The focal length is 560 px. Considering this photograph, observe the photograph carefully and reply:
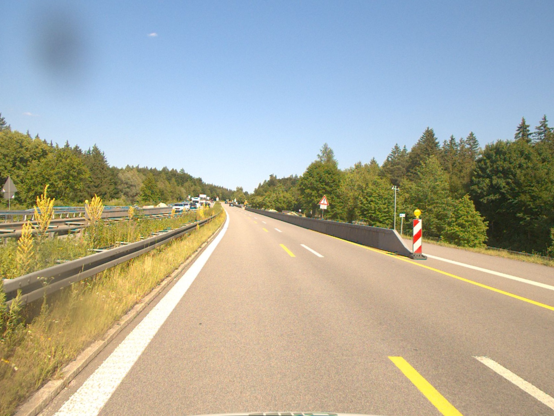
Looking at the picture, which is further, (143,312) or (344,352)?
(143,312)

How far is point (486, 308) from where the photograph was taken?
878cm

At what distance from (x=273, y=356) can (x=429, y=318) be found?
2.93 metres

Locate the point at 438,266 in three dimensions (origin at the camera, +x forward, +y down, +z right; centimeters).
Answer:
(1511, 149, 433)

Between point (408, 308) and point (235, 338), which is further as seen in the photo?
point (408, 308)

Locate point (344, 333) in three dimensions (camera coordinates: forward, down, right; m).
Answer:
(6.94, 1.48, 0.84)

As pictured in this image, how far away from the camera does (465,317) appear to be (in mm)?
8036

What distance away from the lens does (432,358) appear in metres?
5.78

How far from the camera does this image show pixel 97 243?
35.5ft

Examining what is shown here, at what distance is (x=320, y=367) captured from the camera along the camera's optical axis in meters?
5.44

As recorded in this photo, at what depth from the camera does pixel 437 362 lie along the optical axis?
5598 millimetres

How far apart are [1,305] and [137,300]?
3.52m

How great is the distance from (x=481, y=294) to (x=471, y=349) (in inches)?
169

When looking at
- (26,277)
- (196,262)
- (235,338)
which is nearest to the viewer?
(26,277)

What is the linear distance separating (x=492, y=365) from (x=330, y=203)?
193ft

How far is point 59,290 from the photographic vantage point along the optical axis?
6.59 m

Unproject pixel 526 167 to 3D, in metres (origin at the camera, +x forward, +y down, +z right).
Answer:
(62.75, -4.28, 27.65)

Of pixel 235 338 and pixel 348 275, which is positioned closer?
pixel 235 338

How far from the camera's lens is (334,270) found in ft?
45.3

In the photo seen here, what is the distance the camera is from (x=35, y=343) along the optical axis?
207 inches

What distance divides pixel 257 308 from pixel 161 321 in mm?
1646

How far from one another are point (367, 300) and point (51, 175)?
2507 inches

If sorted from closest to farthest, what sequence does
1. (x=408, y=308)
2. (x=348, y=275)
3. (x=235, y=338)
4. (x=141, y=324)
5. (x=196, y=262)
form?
(x=235, y=338)
(x=141, y=324)
(x=408, y=308)
(x=348, y=275)
(x=196, y=262)
